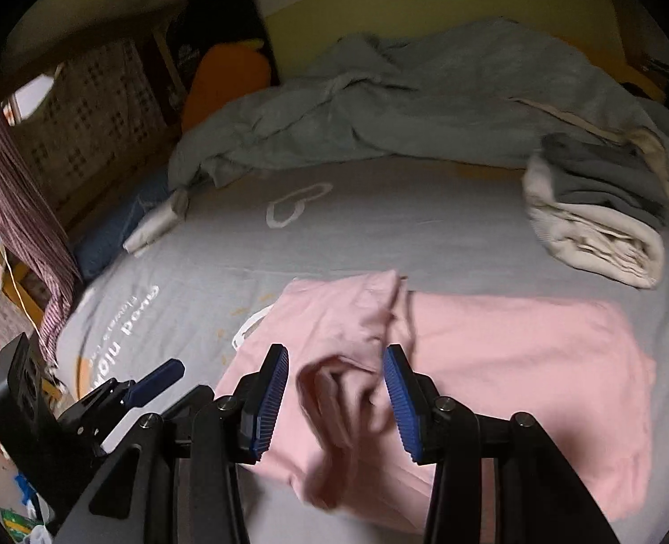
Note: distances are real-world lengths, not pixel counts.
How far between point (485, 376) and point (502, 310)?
0.05m

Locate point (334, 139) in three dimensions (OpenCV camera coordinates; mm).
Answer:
(-1, -281, 535)

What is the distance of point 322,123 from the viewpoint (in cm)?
55.2

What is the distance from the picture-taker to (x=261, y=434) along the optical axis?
0.224ft

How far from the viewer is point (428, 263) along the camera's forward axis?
26.1 centimetres

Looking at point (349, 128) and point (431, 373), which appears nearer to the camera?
point (431, 373)

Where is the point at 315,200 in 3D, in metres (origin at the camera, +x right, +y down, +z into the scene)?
(-0.032, -0.119, 0.446)

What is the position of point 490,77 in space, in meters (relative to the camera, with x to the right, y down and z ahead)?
(0.348, -0.443, 0.429)

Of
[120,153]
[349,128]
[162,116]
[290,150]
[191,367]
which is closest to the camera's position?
[191,367]

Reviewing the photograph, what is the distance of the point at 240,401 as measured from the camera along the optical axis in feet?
0.25

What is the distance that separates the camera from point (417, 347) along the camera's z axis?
0.626ft

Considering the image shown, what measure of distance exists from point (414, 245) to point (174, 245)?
463 mm

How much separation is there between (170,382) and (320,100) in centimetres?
64.8

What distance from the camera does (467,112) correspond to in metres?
0.38

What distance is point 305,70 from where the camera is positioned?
2.677 ft

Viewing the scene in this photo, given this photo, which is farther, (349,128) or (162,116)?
(162,116)

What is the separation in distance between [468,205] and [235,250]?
33.3 cm

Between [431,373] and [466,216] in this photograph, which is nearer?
[431,373]

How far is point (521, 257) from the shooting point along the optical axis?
225 mm

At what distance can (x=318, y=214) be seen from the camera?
1.323ft

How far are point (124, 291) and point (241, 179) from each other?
0.40m

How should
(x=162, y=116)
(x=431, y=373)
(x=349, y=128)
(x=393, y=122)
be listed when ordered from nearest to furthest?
(x=431, y=373)
(x=393, y=122)
(x=349, y=128)
(x=162, y=116)

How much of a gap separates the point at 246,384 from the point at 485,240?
266 millimetres
